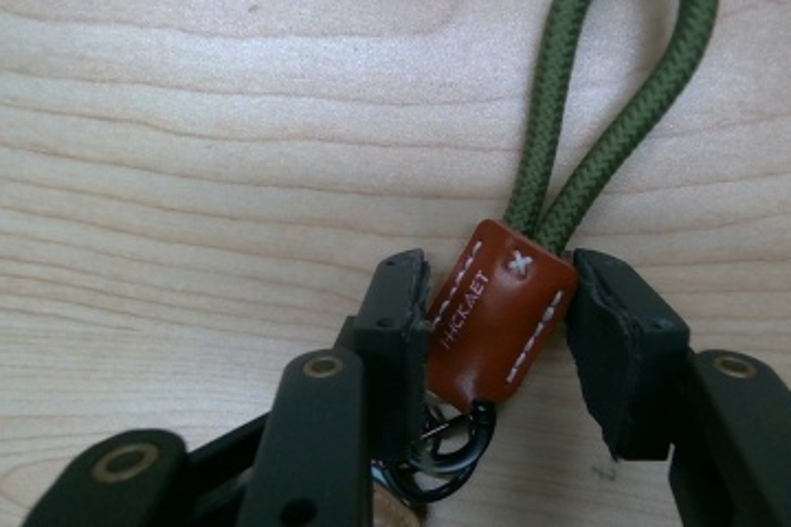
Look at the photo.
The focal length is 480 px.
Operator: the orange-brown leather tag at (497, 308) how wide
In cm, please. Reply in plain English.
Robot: The orange-brown leather tag at (497, 308) is approximately 2.0 cm in width.
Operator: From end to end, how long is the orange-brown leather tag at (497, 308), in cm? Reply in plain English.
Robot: Measured end to end, the orange-brown leather tag at (497, 308) is approximately 3.2 cm.
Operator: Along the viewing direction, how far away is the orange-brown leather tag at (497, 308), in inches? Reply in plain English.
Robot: From the viewpoint of this photo, the orange-brown leather tag at (497, 308) is 3.3 in away.
